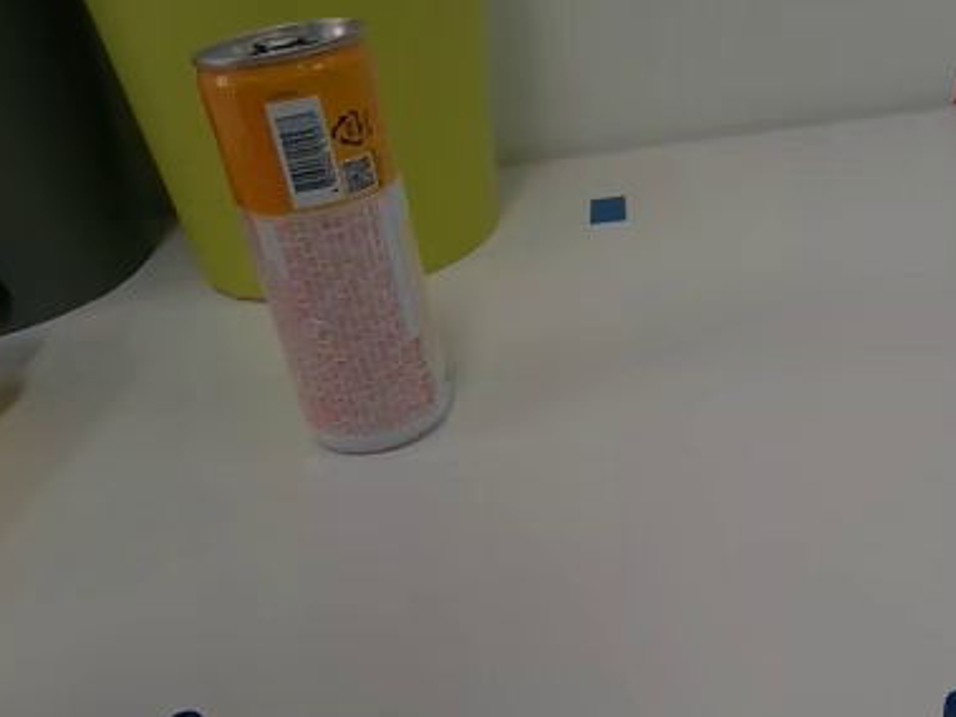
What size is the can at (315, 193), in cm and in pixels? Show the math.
Real size ≈ 13.6 cm
Endpoints: (273, 29), (380, 447)
Apparent size = √((380 - 273)² + (447 - 29)²) = 431 px
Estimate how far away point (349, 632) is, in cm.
26.7
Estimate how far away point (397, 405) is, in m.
0.333
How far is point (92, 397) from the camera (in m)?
0.411
